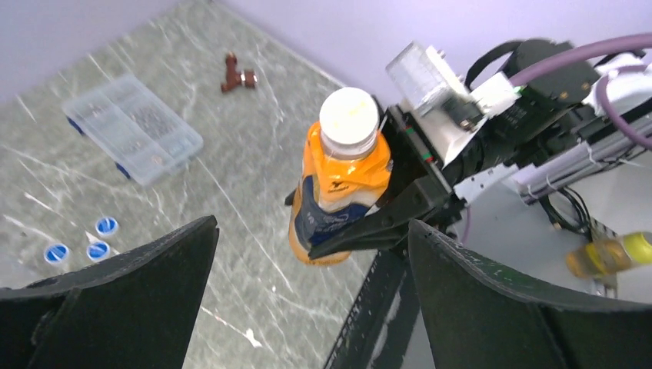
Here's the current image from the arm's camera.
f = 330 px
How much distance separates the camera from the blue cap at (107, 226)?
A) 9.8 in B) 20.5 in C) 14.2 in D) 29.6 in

B) 20.5 in

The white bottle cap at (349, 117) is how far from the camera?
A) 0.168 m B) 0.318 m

A) 0.168 m

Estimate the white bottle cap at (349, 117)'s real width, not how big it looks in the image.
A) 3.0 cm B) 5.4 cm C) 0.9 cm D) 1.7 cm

A) 3.0 cm

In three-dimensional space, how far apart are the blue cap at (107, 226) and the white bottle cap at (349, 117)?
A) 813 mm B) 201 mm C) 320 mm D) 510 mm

D) 510 mm

